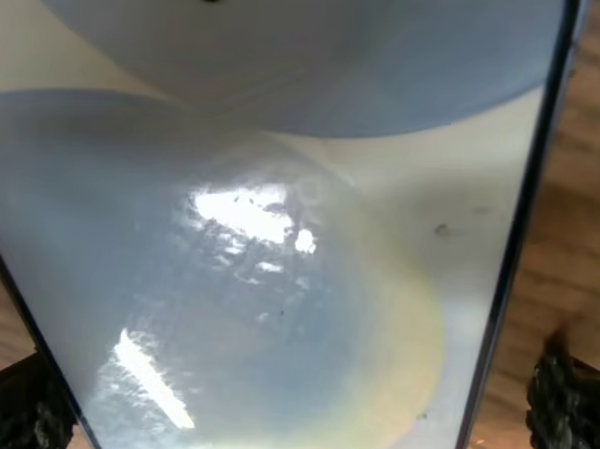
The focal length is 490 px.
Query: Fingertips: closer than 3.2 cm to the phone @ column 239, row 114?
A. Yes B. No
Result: B
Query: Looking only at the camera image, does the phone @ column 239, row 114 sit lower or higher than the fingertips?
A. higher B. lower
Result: A
